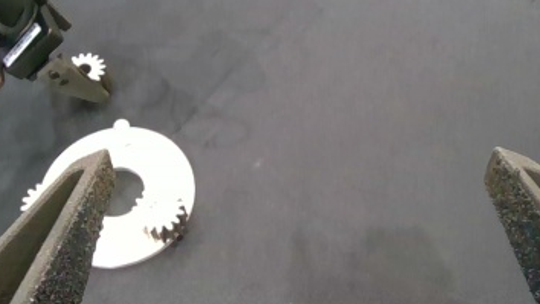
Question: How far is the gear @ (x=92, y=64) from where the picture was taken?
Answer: Maybe 495 mm.

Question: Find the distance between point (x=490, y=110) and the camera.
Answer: Roughly 506 mm.

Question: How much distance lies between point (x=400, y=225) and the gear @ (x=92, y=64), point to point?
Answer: About 334 mm, straight-line.

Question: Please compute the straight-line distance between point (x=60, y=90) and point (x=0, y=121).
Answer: approx 78 mm

